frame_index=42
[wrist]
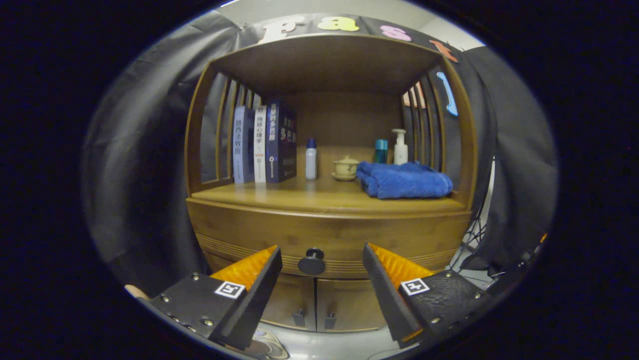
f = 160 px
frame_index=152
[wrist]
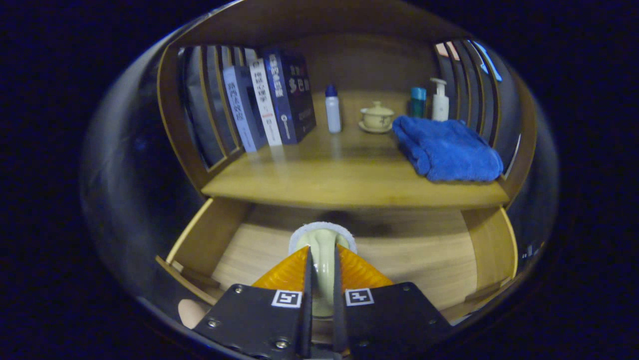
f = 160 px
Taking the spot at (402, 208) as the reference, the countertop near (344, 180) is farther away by 0.049 m.
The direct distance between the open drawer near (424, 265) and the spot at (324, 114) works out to 0.496 m.
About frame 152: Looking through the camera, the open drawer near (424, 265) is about 0.198 m away.
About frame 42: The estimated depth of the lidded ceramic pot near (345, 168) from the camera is 0.459 m.
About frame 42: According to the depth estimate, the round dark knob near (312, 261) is 0.197 m from the camera.
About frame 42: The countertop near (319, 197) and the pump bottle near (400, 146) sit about 0.340 m from each other.
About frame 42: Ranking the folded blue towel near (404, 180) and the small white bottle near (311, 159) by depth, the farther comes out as the small white bottle.
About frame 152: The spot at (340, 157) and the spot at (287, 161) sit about 0.096 m from each other.
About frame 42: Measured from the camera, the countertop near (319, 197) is 0.287 m away.
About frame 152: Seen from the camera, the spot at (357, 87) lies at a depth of 0.373 m.
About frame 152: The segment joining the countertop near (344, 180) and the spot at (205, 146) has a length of 0.589 m.
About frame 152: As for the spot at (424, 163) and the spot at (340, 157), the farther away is the spot at (340, 157).
